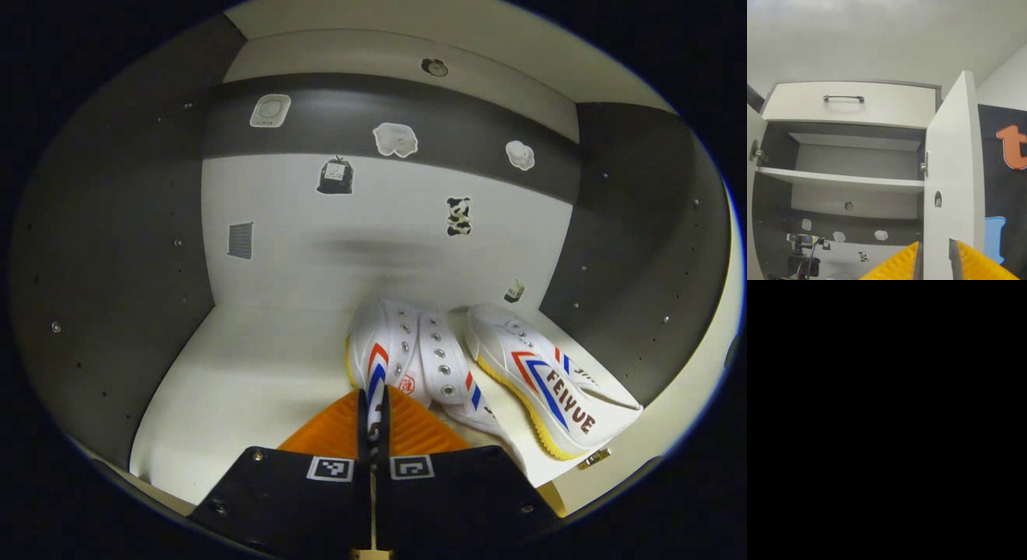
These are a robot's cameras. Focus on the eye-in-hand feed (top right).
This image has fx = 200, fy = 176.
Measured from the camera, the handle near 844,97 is 50.7 centimeters away.
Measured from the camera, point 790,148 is 65.1 centimeters away.
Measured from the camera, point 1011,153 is 75.0 centimeters away.
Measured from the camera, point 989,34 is 153.0 centimeters away.
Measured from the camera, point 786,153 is 61.9 centimeters away.
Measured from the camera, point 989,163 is 76.0 centimeters away.
